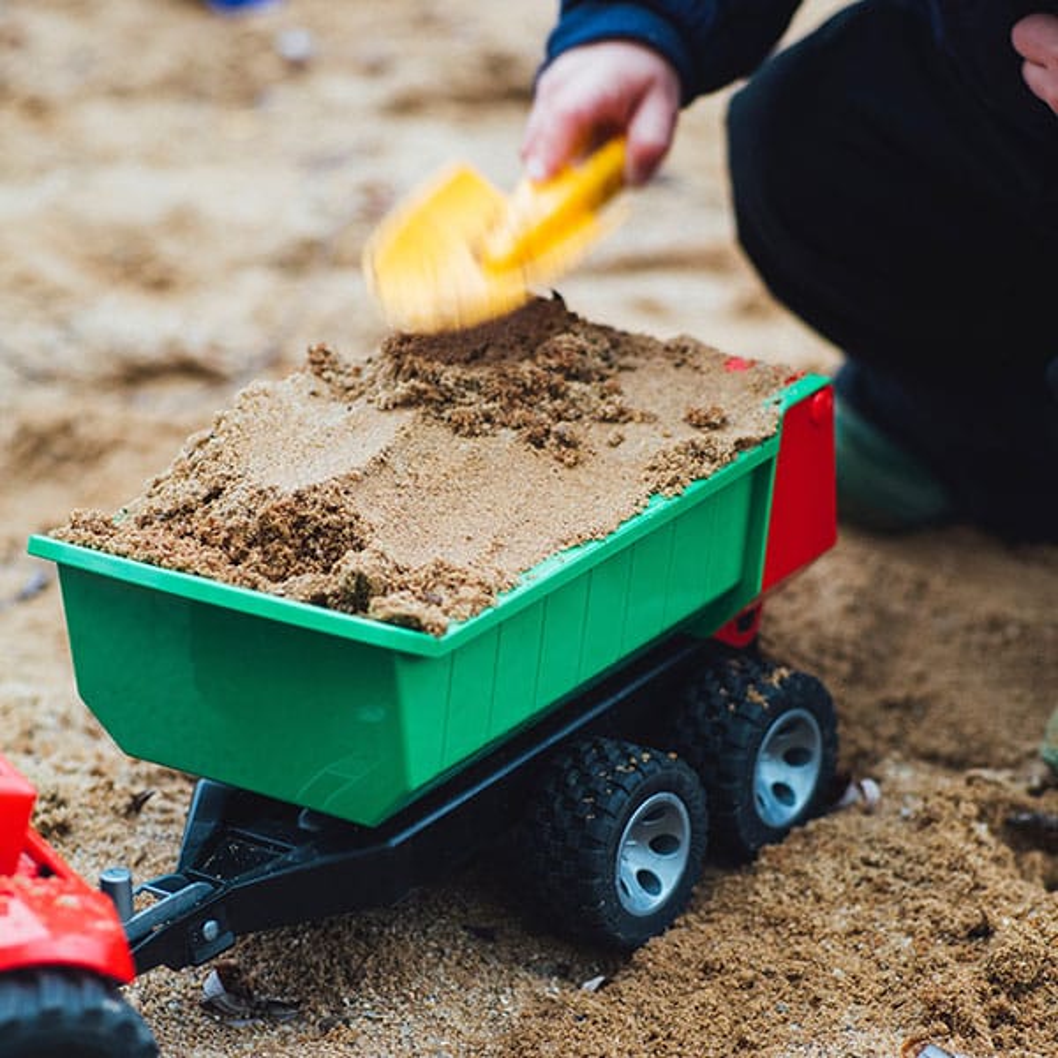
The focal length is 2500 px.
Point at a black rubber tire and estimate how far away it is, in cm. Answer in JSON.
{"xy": [607, 840], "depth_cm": 93.0}
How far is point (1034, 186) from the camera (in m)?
1.101
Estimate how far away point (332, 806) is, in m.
0.883
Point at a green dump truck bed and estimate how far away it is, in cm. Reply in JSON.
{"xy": [397, 679], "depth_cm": 84.5}
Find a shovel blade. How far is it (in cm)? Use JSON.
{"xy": [441, 258], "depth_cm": 105.6}
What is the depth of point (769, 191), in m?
1.221
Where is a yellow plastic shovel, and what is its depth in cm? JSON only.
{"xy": [485, 242], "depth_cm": 106.7}
